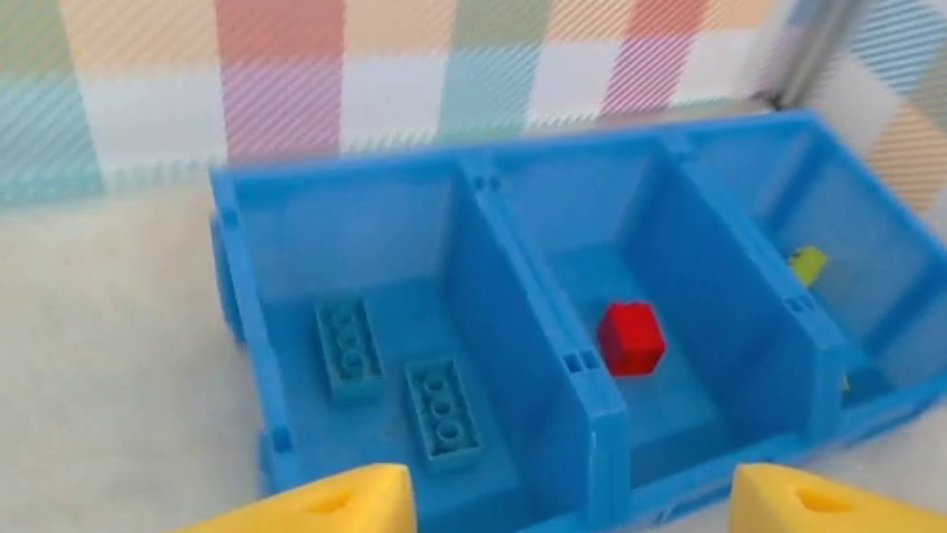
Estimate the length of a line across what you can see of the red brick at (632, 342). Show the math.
Physical size ≈ 5.1 cm
Edges: (632, 302), (632, 376)
Size in the image = 376 - 302 = 74 px
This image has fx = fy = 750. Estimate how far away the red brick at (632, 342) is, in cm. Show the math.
Depth = focal length * physical size / size in the image = 750 * 5.1 / 74 = 51.7 cm
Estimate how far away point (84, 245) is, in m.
0.486
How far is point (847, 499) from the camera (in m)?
0.078
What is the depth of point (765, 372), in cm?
47.0
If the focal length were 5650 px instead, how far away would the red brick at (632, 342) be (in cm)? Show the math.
Depth = focal length * physical size / size in the image = 5650 * 5.1 / 74 = 389.4 cm
